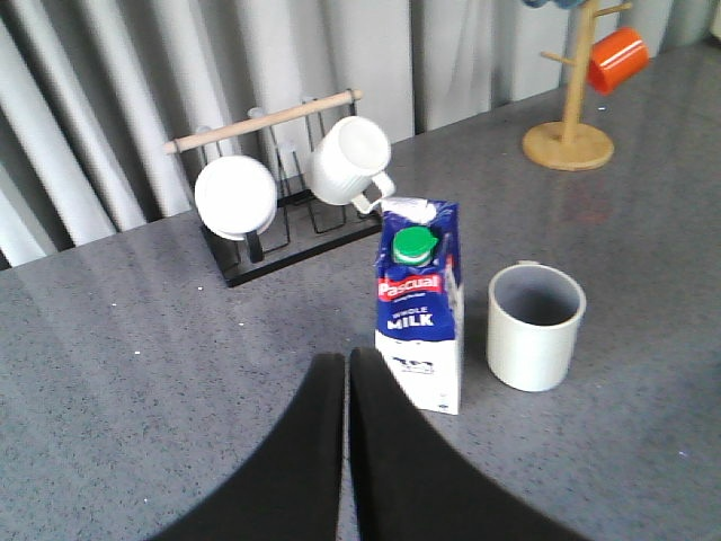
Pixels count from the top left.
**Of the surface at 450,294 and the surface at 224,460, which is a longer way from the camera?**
the surface at 224,460

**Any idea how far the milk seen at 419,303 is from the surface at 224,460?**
~241 mm

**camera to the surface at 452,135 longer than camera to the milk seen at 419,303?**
yes

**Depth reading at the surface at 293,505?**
~64 mm

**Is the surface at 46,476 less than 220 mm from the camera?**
no

